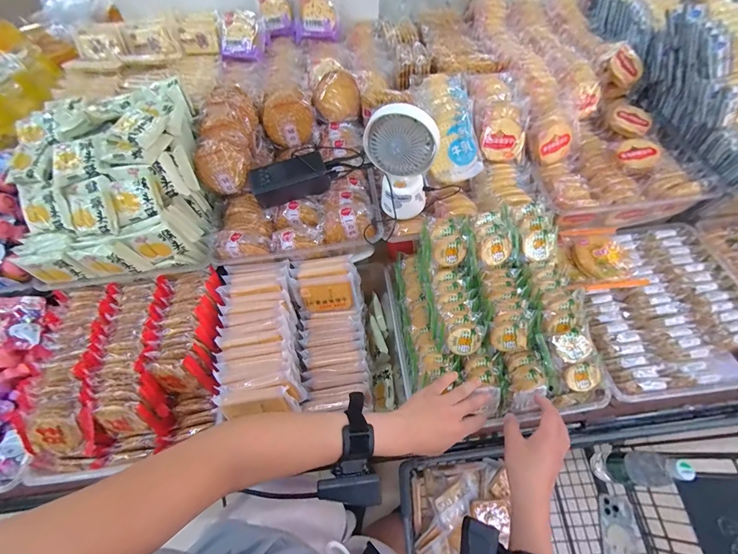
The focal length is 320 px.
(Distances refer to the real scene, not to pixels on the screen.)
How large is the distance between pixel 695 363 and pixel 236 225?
30.47 inches

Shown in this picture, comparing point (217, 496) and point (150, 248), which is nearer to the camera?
point (217, 496)

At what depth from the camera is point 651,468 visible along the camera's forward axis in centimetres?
64.3

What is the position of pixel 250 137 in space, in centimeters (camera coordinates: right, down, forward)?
(-21.6, -25.6, 58.2)

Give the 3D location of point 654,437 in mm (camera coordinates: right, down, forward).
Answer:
(610, 343, 680)

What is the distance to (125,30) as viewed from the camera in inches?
26.63

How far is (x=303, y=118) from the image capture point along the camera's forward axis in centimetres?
59.8

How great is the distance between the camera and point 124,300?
53.9 centimetres

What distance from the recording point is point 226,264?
1.778ft

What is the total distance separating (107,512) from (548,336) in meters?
0.51

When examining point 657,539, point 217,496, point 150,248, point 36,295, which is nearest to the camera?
point 217,496

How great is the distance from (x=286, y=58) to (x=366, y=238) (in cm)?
47.8

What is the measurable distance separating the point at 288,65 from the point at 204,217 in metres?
0.39

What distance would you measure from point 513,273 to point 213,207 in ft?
1.79

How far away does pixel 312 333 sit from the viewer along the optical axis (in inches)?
21.91

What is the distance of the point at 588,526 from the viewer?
0.72 meters

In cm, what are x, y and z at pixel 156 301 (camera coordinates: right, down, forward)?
(-35.4, 4.1, 52.9)

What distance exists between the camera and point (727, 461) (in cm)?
58.2

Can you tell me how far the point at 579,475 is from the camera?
768 millimetres

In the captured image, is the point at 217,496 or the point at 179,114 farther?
the point at 179,114

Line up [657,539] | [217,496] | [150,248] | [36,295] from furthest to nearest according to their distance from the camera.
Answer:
[657,539], [36,295], [150,248], [217,496]

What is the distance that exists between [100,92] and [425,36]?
688 mm
